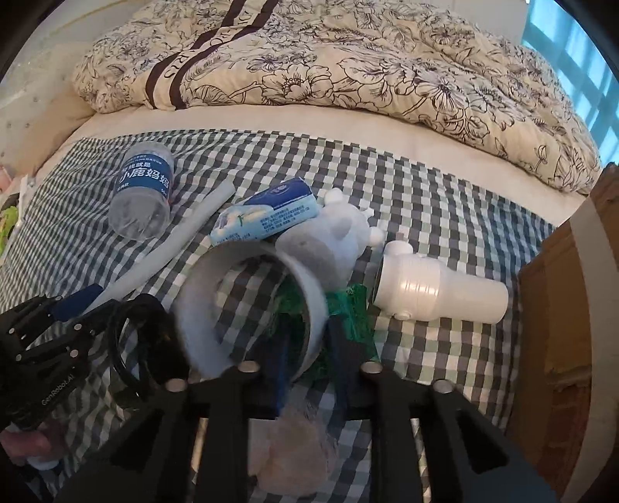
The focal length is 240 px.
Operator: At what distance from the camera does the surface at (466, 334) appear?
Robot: 0.140 meters
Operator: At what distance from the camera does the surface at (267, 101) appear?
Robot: 0.315 meters
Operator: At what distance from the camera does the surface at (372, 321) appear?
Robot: 0.153 meters
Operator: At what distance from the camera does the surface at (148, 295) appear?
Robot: 0.133 meters
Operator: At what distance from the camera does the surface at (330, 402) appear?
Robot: 0.126 meters
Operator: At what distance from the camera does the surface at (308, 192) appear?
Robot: 0.147 meters
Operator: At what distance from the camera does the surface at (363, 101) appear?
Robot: 0.281 meters
